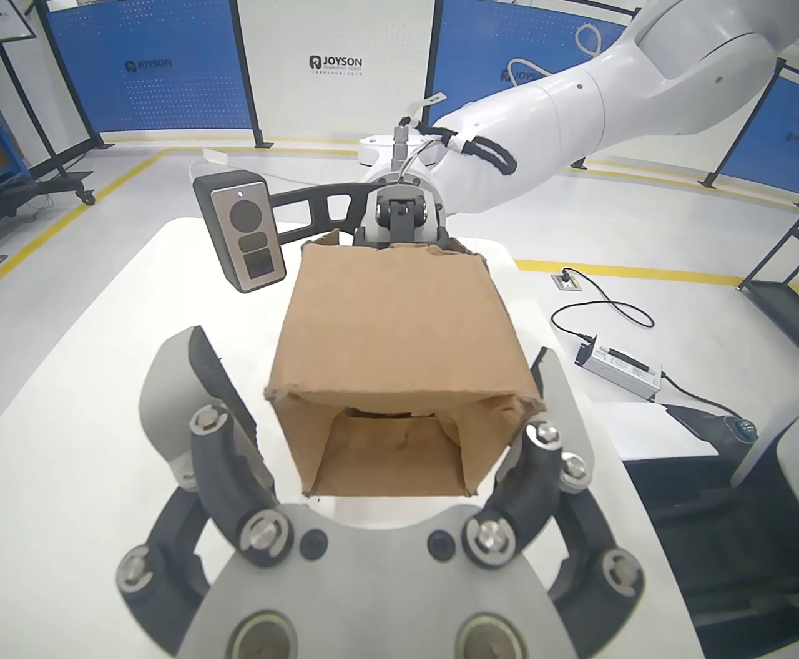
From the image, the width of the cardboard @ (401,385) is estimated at 7.6 cm.
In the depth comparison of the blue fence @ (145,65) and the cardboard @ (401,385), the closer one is the cardboard.
